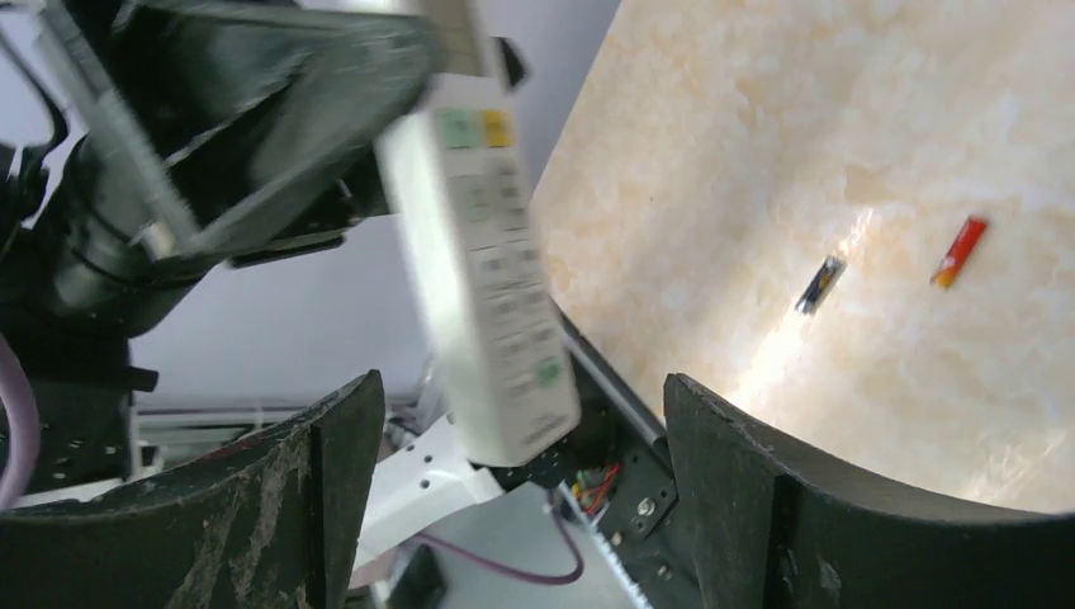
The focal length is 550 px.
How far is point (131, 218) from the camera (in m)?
0.17
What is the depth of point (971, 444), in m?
0.31
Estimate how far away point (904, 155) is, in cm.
35.0
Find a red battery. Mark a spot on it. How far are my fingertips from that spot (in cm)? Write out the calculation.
Where the fingertips would meet: at (523, 384), depth ≈ 14.9 cm
Red battery: at (942, 279), depth ≈ 32.4 cm
Forward = object depth − fingertip depth = 32.4 − 14.9 = 17.5 cm
Right of the fingertips ≈ 24.6 cm
Down from the fingertips ≈ -3.7 cm
Distance = √(forward² + right² + down²) = √(17.5² + 24.6² + (-3.7)²) = 30.4 cm
